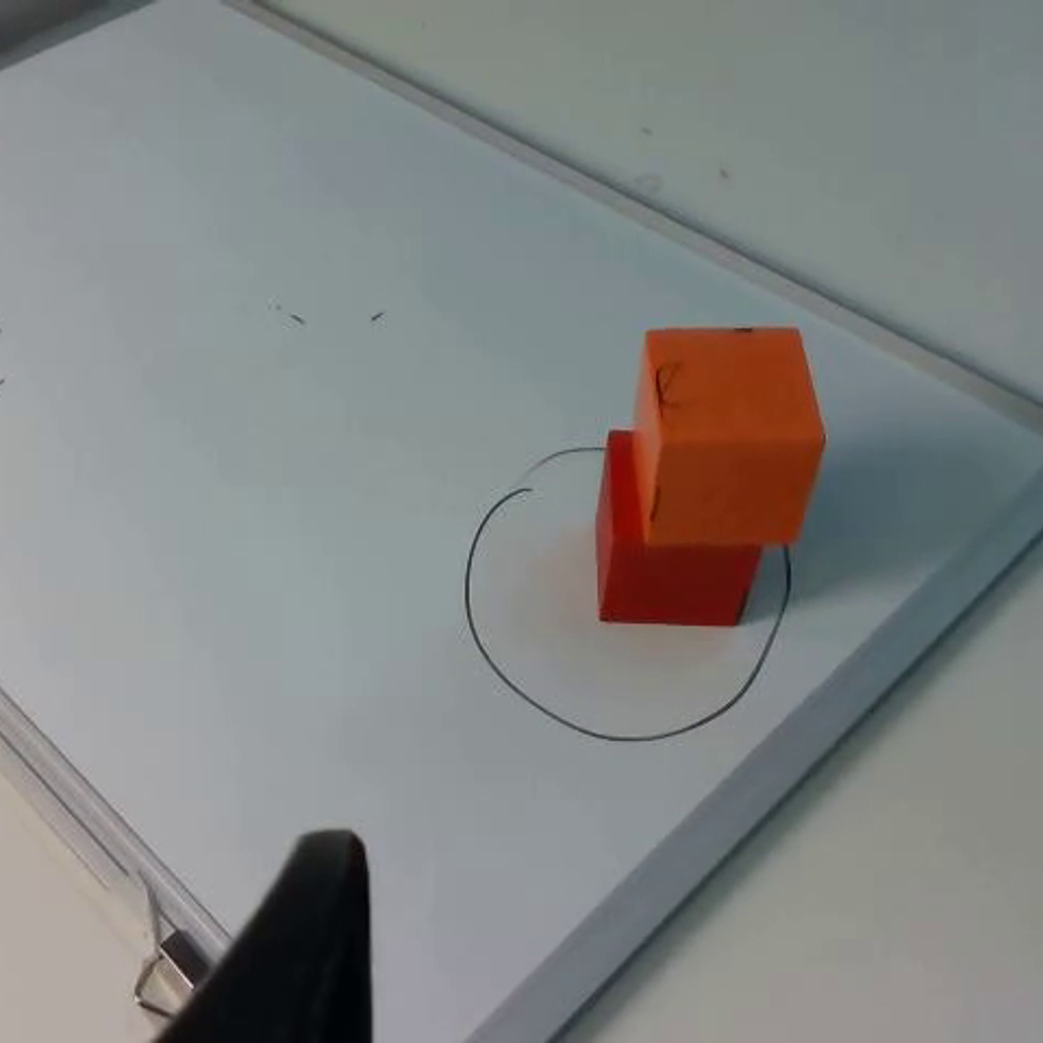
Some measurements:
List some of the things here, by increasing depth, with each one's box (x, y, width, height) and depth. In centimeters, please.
1. orange cube: [634, 328, 192, 217], 40.2 cm
2. black binder clip: [133, 880, 78, 141], 40.4 cm
3. orange cube: [595, 430, 166, 196], 46.3 cm

